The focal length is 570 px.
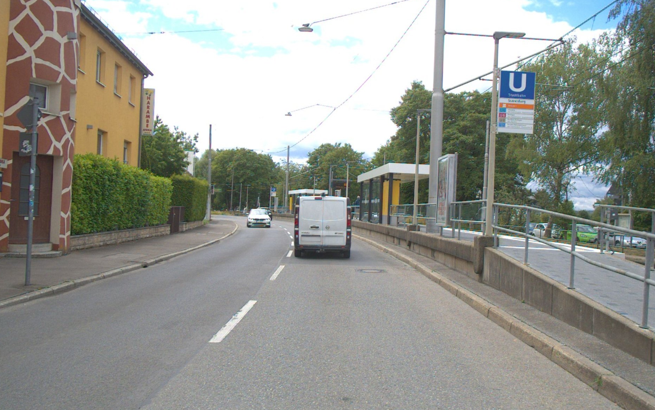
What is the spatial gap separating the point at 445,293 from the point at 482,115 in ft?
172

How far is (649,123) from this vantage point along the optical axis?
25.7 meters

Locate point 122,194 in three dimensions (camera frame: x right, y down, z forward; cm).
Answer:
(-717, -35, 1982)

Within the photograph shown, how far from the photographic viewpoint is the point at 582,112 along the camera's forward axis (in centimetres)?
3959

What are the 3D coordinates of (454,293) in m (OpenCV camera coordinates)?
(2.43, 1.61, 10.83)

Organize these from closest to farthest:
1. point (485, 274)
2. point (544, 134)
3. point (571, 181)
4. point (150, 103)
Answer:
point (485, 274)
point (150, 103)
point (571, 181)
point (544, 134)

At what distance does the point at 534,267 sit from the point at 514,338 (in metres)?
2.27

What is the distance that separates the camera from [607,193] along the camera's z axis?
3174 centimetres

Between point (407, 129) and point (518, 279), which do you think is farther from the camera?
point (407, 129)

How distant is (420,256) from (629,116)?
16.0 m

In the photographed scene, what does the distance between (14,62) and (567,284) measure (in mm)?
13029

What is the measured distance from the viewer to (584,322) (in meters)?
6.80

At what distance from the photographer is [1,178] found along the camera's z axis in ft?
43.5

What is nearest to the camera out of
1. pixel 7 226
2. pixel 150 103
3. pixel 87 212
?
pixel 7 226

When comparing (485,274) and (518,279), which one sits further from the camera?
(485,274)

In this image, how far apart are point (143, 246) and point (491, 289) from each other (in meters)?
13.6

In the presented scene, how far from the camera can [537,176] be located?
130 feet

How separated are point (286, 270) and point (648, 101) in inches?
800

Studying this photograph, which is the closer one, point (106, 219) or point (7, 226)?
point (7, 226)

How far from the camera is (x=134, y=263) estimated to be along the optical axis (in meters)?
14.8

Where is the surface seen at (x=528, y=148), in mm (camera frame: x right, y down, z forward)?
(14759, -3944, 41462)

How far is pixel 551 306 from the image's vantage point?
7815 millimetres

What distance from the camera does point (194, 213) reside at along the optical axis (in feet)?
109
